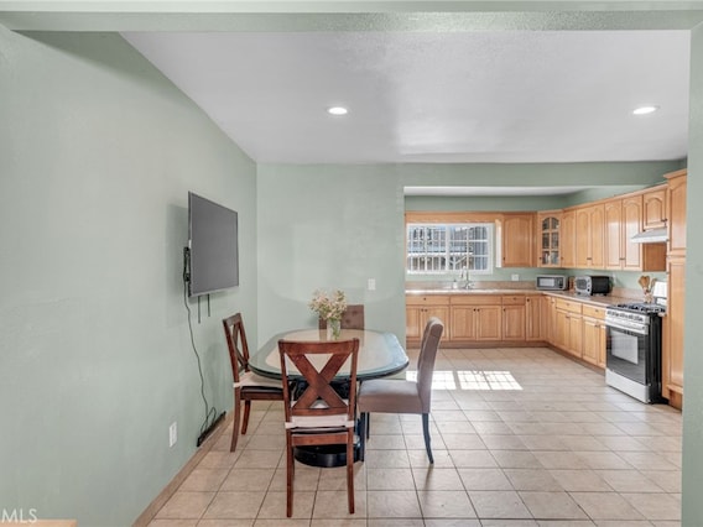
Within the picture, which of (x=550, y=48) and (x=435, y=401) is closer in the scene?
(x=550, y=48)

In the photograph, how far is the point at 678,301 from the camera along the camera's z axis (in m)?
3.81

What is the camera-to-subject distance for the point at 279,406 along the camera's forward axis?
4.12 m

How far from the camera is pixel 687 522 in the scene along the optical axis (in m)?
1.43

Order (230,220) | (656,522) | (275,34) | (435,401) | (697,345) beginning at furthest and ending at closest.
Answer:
(435,401), (230,220), (656,522), (275,34), (697,345)

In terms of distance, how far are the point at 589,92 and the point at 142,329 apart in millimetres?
2880

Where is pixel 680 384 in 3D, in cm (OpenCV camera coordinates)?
(293, 107, 382)

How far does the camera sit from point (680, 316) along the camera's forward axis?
12.5 ft

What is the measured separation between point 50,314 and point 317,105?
1.95m

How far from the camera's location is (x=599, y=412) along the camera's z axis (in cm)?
391

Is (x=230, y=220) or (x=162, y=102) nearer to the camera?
(x=162, y=102)

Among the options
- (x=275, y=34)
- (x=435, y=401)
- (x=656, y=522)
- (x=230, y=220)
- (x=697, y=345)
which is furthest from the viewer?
(x=435, y=401)

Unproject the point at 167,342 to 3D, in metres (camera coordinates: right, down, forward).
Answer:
(-1.06, 0.45, 2.50)

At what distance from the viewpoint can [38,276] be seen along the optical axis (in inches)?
59.8

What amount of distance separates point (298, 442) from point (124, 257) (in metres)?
1.34

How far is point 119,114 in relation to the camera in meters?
2.01

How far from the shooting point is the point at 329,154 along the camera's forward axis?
4.13m

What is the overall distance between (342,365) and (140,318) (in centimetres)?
109

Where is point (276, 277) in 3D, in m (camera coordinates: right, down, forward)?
(-0.79, 0.15, 4.60)

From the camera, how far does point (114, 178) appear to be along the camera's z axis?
6.49ft

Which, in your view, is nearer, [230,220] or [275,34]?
[275,34]

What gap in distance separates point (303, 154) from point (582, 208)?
4073mm

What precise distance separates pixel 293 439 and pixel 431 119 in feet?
7.60
